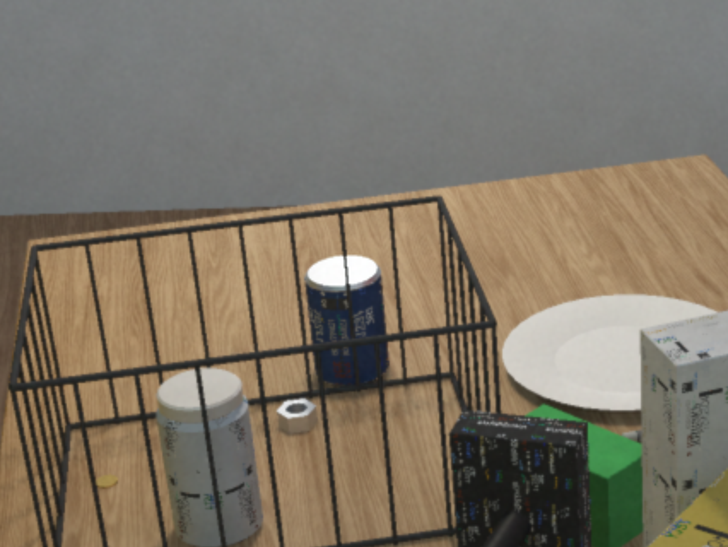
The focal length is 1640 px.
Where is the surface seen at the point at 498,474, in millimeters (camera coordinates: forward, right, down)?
(1180, 97, 145)

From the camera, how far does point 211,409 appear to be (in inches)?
51.78

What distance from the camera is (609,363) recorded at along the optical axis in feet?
5.228

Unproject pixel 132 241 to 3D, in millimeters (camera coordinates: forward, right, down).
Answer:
(1981, -276, -37)

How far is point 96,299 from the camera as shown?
59.95 inches

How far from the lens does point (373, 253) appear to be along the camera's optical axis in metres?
1.889

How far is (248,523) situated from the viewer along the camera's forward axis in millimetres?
1370

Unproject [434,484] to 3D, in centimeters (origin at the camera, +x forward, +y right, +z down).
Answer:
(143.1, 6.2, 18.4)

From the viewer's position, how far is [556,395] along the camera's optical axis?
1.526 metres

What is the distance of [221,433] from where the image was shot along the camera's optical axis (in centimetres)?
132.4

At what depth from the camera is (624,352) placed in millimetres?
1610

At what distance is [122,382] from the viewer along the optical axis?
5.436 ft
